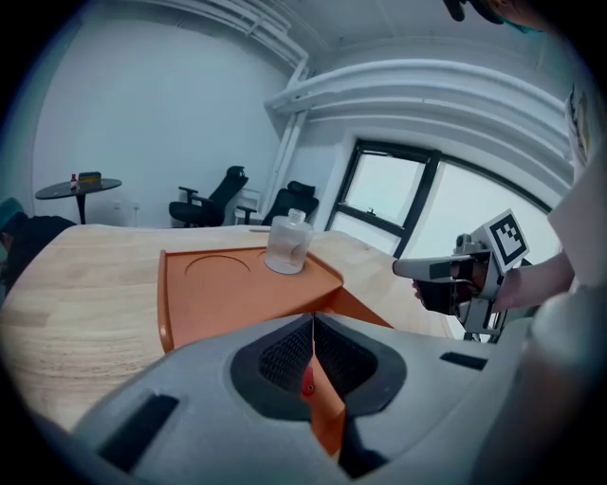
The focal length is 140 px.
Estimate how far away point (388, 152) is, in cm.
129.5
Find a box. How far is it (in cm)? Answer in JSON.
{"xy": [228, 294], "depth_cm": 13.6}
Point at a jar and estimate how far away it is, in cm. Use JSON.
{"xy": [287, 243], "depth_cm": 19.1}
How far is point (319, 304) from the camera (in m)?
0.21
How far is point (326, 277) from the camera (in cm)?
23.8
